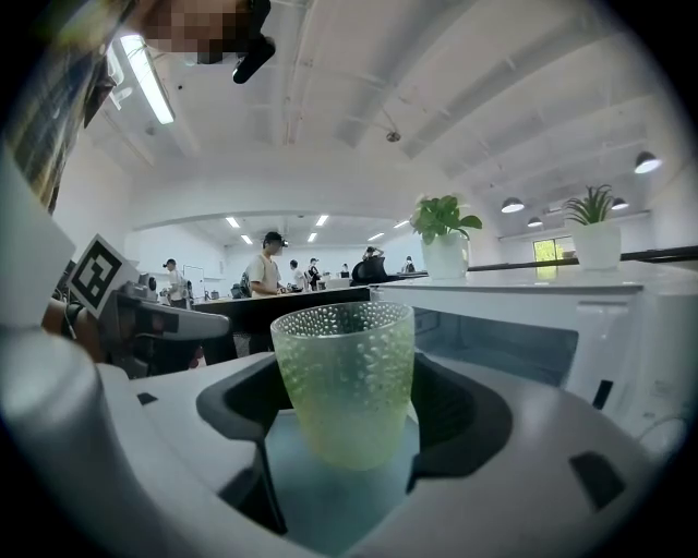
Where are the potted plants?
On the white surface
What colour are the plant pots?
The plant pots are white.
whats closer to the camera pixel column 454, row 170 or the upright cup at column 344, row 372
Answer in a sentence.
Depth-wise, of pixel column 454, row 170 and the upright cup at column 344, row 372, the nearer is the upright cup at column 344, row 372.
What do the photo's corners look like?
The corners are dark, with a round fisheye-style edge around the view.
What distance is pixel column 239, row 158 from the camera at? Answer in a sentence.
Relative to the camera, pixel column 239, row 158 sits at a depth of 2.02 m.
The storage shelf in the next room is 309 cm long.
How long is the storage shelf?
309 cm
